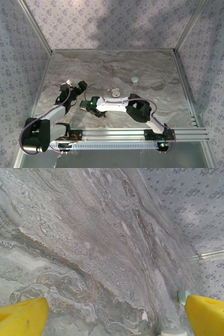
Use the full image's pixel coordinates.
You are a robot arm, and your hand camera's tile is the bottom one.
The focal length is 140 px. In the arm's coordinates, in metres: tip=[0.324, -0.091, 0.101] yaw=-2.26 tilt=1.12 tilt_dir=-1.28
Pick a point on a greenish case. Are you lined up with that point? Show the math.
Greenish case: at (182, 296)
Where the gripper would land, going straight down: (54, 305)
Gap right in the image ~ 0.379 m
Gap up in the image ~ 0.030 m
Image right, in the arm's axes = (cos(yaw), sin(yaw)) = (cos(-2.26), sin(-2.26)) = (-0.636, -0.772)
Image up, in the arm's axes = (-sin(yaw), cos(yaw)) = (0.772, -0.636)
Move = gap right * image right + gap up * image up = 0.379 * (-0.636, -0.772) + 0.030 * (0.772, -0.636) = (-0.218, -0.312) m
Target = tip + move = (0.324, -0.091) + (-0.218, -0.312) = (0.106, -0.403) m
Length of the move = sqrt((-0.218)**2 + (-0.312)**2) = 0.381 m
Lined up (within 0.02 m)? 0.381 >= 0.02, so no
